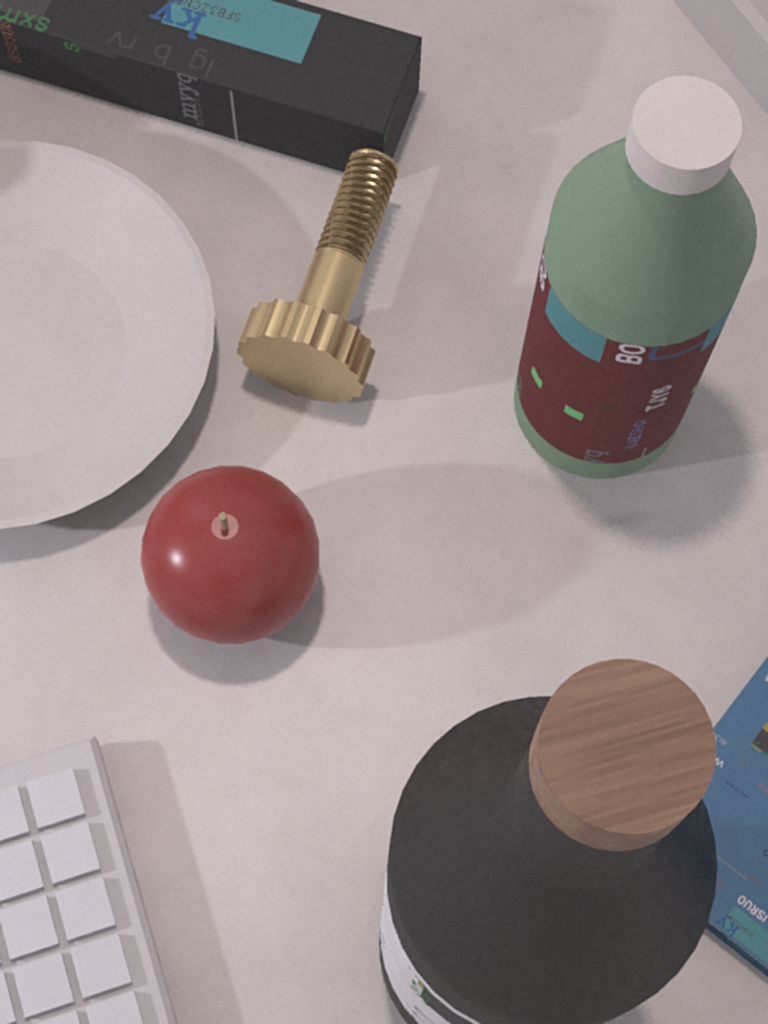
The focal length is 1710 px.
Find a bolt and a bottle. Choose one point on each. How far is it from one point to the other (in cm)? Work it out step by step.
Bolt: pixel (315, 324), depth ≈ 59.6 cm
Bottle: pixel (553, 855), depth ≈ 31.9 cm
Offset across the image ≈ 14.1 cm
Depth offset = 59.6 - 31.9 = 27.7 cm
Distance = √(offset across the image² + depth offset²) = √(14.1² + 27.7²) = 31.1 cm
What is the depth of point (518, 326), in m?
0.65
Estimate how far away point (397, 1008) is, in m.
0.56
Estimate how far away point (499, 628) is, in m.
0.61
